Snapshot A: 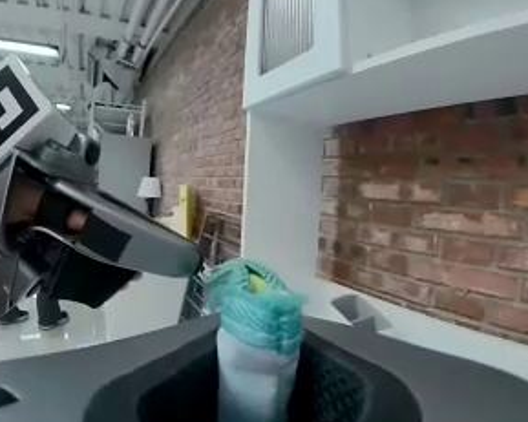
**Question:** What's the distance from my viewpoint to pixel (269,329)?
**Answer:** 7.6cm

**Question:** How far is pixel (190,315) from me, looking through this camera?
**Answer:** 128.3cm

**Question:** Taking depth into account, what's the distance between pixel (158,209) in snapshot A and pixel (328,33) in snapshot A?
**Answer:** 241.4cm

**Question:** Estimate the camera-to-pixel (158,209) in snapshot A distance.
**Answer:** 250.5cm

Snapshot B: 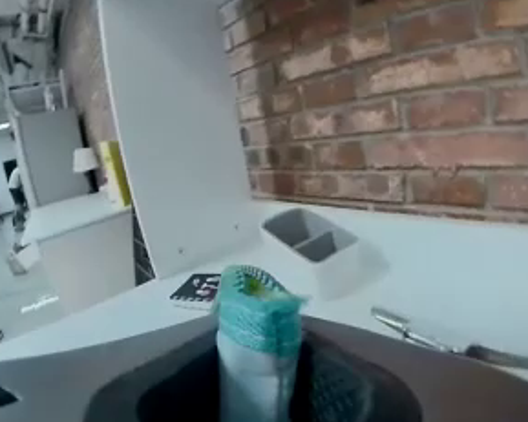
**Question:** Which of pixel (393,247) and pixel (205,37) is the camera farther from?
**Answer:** Pixel (205,37)

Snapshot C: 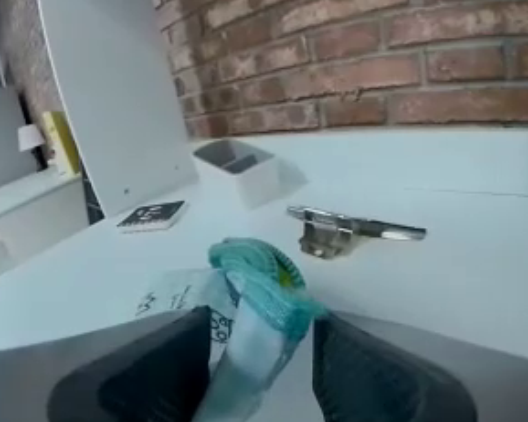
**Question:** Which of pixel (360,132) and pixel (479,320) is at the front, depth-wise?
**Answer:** Pixel (479,320)

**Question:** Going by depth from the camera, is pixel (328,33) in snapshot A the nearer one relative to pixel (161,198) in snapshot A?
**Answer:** Yep

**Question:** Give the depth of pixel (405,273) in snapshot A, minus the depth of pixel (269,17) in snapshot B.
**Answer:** 15.3cm

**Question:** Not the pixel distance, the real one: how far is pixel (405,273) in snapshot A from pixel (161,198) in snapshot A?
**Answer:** 220.7cm

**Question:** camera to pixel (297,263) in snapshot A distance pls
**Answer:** 73.9cm

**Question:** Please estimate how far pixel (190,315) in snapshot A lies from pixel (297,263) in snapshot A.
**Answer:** 78.6cm

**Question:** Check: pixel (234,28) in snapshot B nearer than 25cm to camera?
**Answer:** Nope

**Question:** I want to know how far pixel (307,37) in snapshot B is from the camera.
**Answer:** 43.5cm

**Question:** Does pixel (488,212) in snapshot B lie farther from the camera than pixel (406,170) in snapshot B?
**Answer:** Nope

